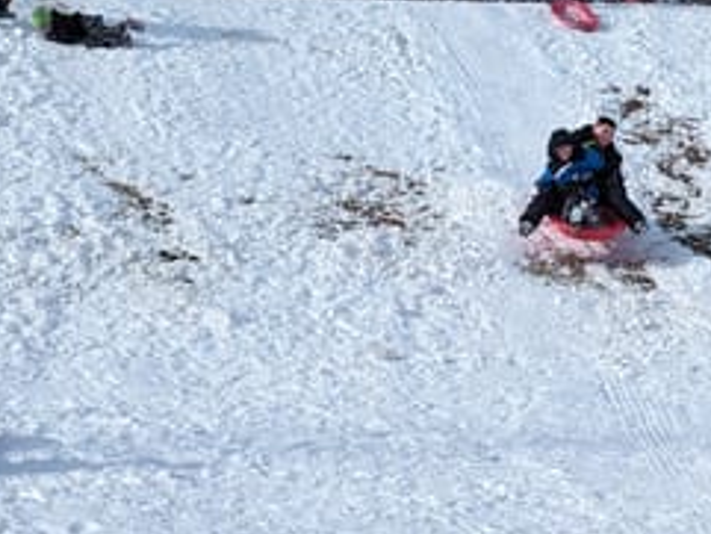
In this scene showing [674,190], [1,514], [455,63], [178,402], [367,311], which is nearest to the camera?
[1,514]

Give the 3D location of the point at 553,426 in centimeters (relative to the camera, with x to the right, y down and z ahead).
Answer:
(124, 100, 954)

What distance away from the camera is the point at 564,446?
910cm

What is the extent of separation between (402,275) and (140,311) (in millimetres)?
2095

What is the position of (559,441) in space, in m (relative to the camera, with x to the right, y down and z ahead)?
(1.23, 1.06, 9.23)

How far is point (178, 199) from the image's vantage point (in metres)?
13.5

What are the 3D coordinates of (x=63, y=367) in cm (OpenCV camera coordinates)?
(-195, 67, 1062)

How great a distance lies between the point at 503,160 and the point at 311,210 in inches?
80.5

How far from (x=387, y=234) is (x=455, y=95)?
3.18 metres

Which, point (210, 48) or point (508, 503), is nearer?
point (508, 503)

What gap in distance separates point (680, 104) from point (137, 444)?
328 inches

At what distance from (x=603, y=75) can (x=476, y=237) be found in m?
4.00

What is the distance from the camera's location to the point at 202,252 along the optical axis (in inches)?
497

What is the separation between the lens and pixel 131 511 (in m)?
7.61

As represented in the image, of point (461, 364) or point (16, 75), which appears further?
point (16, 75)

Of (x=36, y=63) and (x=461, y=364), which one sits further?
(x=36, y=63)

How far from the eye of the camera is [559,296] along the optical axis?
12.0 meters

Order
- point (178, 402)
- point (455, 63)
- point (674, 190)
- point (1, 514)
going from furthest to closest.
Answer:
point (455, 63), point (674, 190), point (178, 402), point (1, 514)

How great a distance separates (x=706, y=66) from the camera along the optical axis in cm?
1623

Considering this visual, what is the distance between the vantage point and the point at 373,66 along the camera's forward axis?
16.4 m

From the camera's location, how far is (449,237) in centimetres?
1294

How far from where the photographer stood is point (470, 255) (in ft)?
41.5

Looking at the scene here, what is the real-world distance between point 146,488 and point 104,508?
1.38ft
